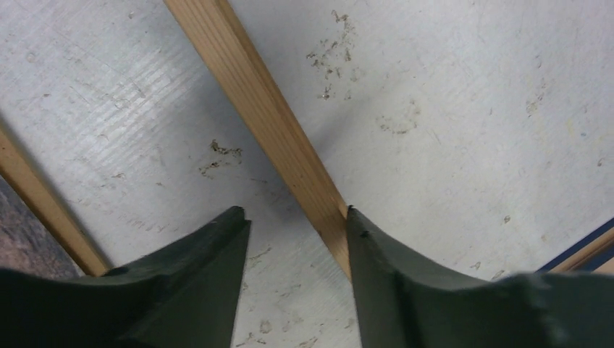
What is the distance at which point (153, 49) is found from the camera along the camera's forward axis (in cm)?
12.3

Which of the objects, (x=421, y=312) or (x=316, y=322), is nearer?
(x=421, y=312)

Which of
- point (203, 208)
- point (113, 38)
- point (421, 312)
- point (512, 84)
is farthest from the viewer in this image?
point (512, 84)

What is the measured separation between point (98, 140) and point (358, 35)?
0.121m

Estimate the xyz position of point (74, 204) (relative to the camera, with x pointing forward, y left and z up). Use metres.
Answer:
(0.134, 0.100, -0.011)

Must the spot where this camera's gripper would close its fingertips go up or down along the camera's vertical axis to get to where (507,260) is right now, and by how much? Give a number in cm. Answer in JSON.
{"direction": "down", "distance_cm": 4.2}

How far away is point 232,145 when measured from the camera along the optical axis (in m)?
0.144

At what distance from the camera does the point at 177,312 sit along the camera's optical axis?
2.90 inches

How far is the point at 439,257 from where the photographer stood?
20.2 centimetres

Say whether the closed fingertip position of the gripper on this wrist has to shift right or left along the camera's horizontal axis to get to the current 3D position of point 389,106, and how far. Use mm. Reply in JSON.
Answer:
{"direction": "right", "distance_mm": 47}

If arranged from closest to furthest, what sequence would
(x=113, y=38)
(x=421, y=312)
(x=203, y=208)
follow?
(x=421, y=312), (x=113, y=38), (x=203, y=208)

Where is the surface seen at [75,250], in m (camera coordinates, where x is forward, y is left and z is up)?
(0.136, 0.101, -0.032)

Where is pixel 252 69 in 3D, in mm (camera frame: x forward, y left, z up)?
(116, 20, 40)

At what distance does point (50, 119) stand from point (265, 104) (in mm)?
85

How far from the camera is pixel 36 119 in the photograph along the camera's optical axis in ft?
0.395

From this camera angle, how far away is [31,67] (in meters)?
0.115

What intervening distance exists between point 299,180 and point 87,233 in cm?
9.9

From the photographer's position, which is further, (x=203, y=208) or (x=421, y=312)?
(x=203, y=208)

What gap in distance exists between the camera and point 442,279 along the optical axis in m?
0.066

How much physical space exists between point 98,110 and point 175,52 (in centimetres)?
3.9

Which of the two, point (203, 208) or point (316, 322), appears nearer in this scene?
point (203, 208)

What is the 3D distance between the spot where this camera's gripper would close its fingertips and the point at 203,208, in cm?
4.4

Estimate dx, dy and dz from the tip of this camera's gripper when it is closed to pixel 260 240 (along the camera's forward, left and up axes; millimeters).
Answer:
(14, 18, -16)

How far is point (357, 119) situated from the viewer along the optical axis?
0.155 metres

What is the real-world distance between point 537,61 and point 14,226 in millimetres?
265

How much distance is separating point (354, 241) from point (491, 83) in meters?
0.122

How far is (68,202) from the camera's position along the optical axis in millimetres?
133
